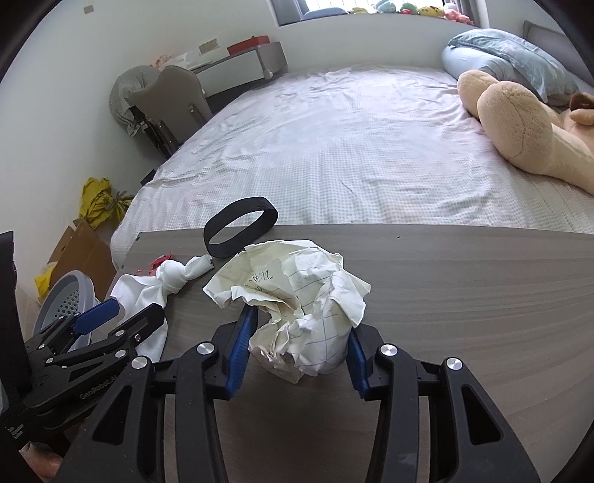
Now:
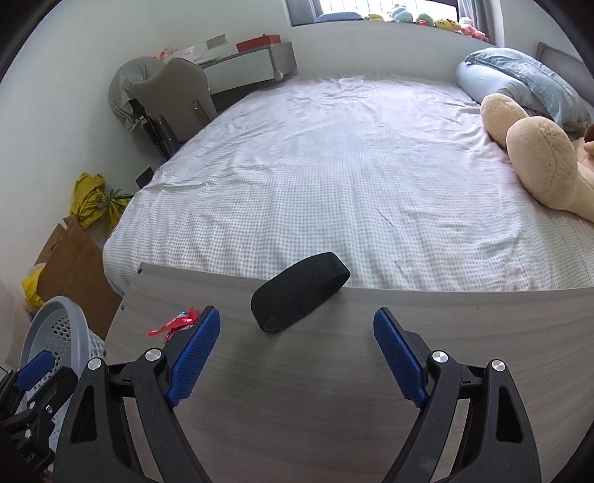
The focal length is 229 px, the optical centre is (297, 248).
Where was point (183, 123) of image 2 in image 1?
[181, 125]
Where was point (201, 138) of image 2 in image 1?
[197, 138]
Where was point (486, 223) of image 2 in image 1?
[451, 186]
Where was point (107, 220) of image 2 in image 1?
[114, 220]
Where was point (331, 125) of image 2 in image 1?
[311, 115]
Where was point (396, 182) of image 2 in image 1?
[362, 157]
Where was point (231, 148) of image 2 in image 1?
[222, 143]
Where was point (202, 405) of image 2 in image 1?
[166, 322]
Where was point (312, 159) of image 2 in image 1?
[289, 145]
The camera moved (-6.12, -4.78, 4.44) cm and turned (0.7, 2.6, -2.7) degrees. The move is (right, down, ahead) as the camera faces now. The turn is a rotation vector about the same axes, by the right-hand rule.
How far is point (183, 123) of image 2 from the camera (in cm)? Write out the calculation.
Same point in image 1: (181, 125)
Lens distortion: too large to triangulate
Estimated depth ≈ 97.9 cm
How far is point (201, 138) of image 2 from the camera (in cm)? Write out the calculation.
Same point in image 1: (197, 138)
Lens distortion: too large to triangulate
Estimated depth ≈ 70.4 cm
